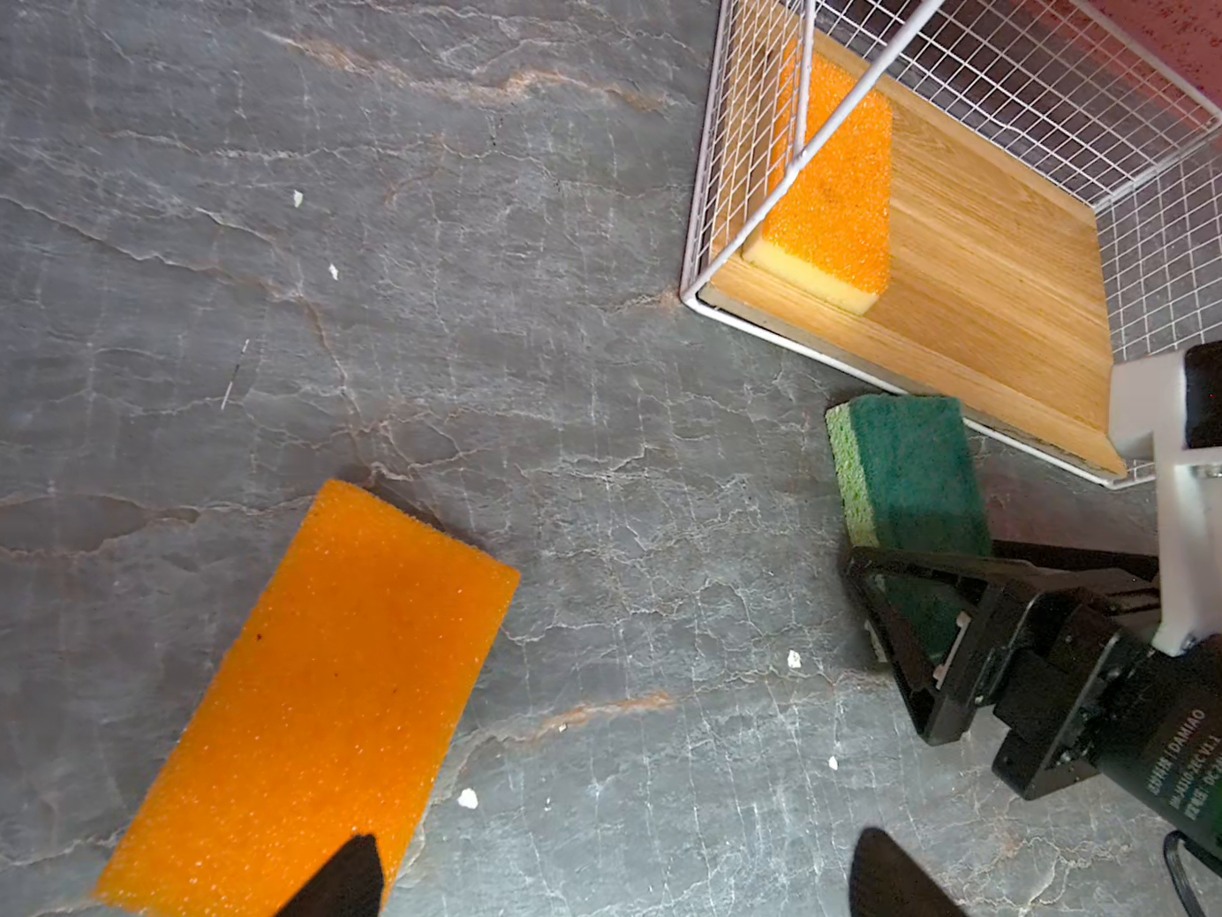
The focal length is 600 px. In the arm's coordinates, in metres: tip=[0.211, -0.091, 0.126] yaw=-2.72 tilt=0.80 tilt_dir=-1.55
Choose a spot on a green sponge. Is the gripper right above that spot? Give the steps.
Green sponge: pixel (901, 443)
Spot straight below the gripper: (477, 777)
Gap right in the picture ~ 0.189 m
Gap up in the picture ~ 0.132 m
Picture right, in the arm's axes = (cos(yaw), sin(yaw)) = (cos(-2.72), sin(-2.72)) = (-0.912, -0.409)
Picture up, in the arm's axes = (-sin(yaw), cos(yaw)) = (0.409, -0.912)
Move = gap right * picture right + gap up * picture up = 0.189 * (-0.912, -0.409) + 0.132 * (0.409, -0.912) = (-0.118, -0.198) m
Goal = tip + move = (0.211, -0.091) + (-0.118, -0.198) = (0.093, -0.289) m
Length of the move = sqrt((-0.118)**2 + (-0.198)**2) = 0.230 m
Lined up (within 0.02 m)? 0.230 >= 0.02, so no
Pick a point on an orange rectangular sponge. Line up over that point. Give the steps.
Orange rectangular sponge: pixel (313, 748)
Spot straight below the gripper: (477, 777)
Gap right in the picture ~ -0.050 m
Gap up in the picture ~ 0.013 m
Picture right, in the arm's axes = (cos(yaw), sin(yaw)) = (cos(-2.72), sin(-2.72)) = (-0.912, -0.409)
Picture up, in the arm's axes = (-sin(yaw), cos(yaw)) = (0.409, -0.912)
Move = gap right * picture right + gap up * picture up = -0.050 * (-0.912, -0.409) + 0.013 * (0.409, -0.912) = (0.051, 0.009) m
Goal = tip + move = (0.211, -0.091) + (0.051, 0.009) = (0.262, -0.082) m
Length of the move = sqrt(0.051**2 + 0.009**2) = 0.052 m
Lined up to begin with (within 0.02 m)? 0.052 >= 0.02, so no
